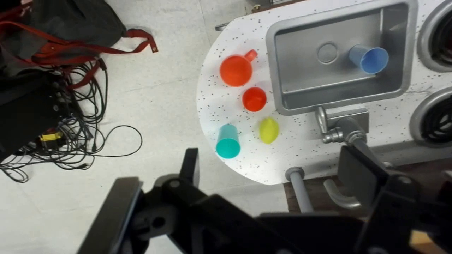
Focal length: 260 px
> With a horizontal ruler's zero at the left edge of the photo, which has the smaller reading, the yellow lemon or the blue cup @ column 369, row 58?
The yellow lemon.
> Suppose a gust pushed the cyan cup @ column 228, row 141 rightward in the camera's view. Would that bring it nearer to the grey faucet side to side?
Yes.
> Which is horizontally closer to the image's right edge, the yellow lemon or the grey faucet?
The grey faucet.
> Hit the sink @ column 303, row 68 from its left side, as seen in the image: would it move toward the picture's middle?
No.
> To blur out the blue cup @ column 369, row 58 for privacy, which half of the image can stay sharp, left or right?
Left.
